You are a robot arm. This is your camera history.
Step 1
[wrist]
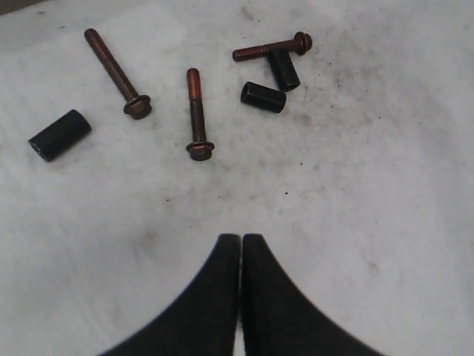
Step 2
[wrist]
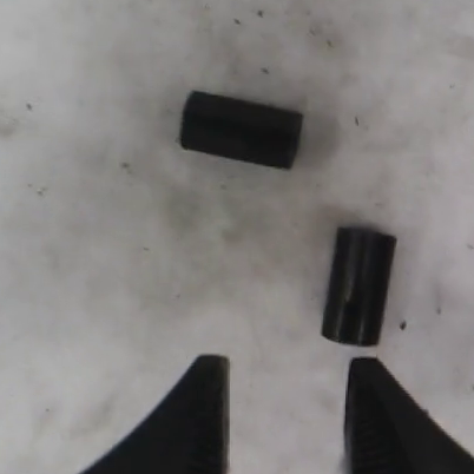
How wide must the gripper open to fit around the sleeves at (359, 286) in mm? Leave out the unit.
17
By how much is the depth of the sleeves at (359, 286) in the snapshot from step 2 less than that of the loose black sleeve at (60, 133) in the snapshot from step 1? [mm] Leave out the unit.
59
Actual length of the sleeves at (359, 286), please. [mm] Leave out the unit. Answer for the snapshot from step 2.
34
